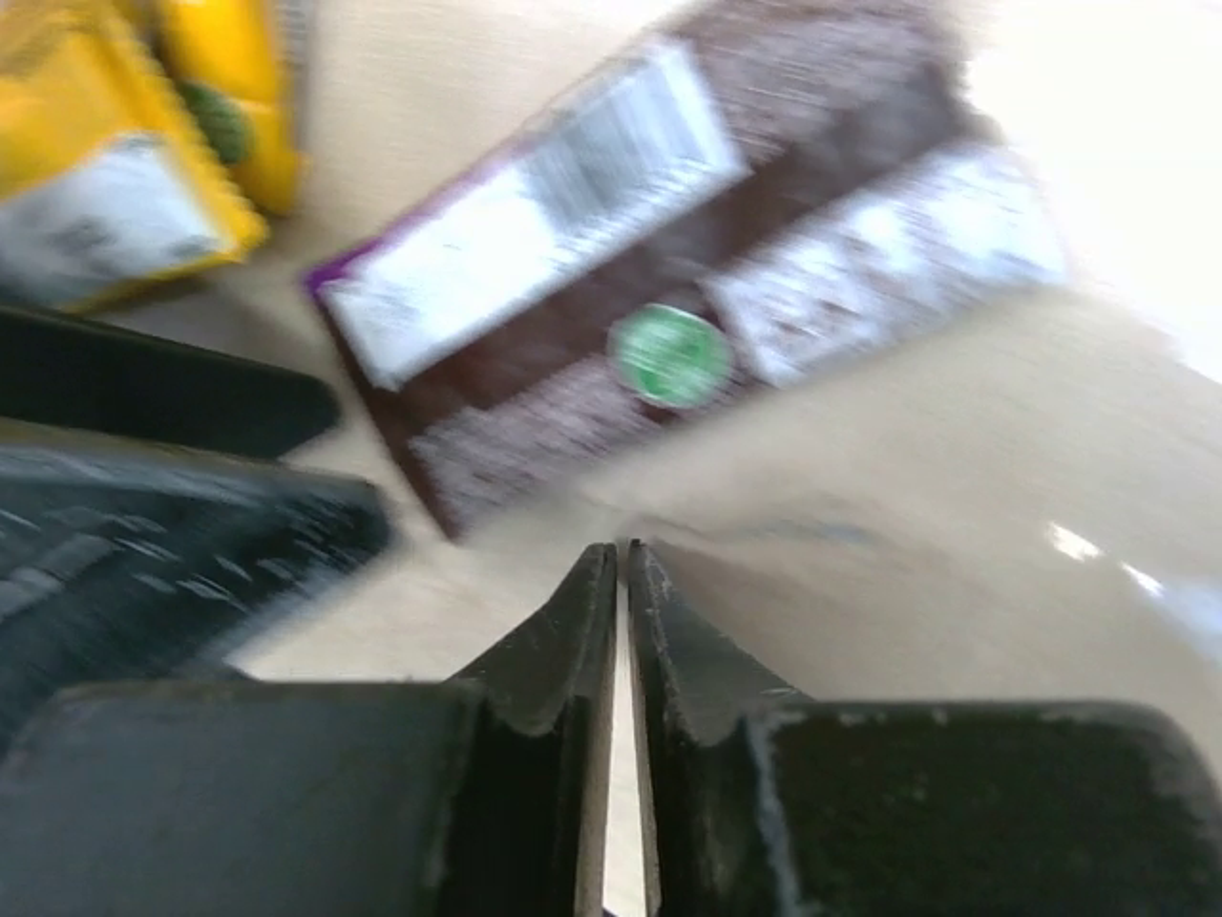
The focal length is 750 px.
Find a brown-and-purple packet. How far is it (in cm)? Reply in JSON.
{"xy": [770, 195], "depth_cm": 10.7}
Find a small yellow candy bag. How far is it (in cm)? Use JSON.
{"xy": [121, 201], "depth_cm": 13.3}
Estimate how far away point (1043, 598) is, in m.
0.13
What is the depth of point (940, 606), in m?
0.14
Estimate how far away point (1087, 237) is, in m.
0.11
